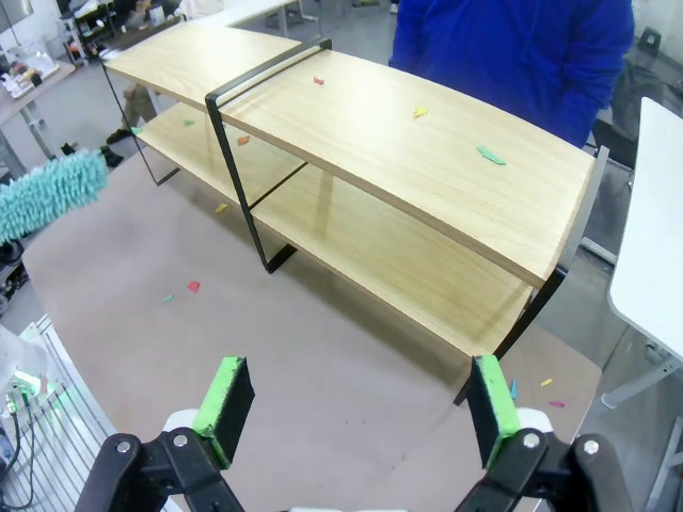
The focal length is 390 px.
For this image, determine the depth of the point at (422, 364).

Approximately 58.1cm

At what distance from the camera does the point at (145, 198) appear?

Approximately 83.2cm

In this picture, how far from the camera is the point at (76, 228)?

Approximately 79.5cm

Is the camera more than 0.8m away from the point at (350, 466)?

No

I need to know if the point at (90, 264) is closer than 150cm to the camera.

Yes

